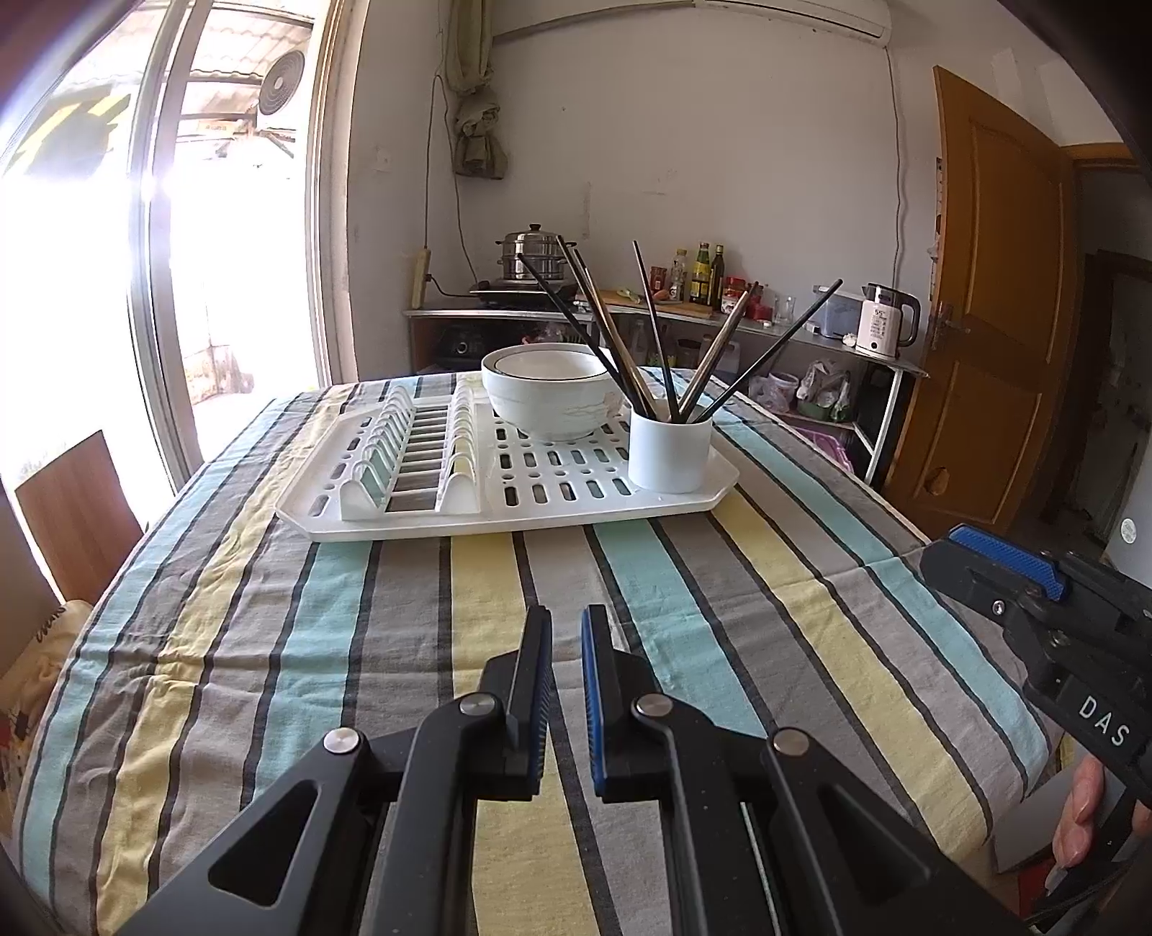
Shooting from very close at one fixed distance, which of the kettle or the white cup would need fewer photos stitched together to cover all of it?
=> The white cup.
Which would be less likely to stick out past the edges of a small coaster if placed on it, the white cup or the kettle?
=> The white cup.
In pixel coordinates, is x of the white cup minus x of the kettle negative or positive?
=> Negative.
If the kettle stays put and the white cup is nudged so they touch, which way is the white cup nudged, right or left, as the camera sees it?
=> Right.
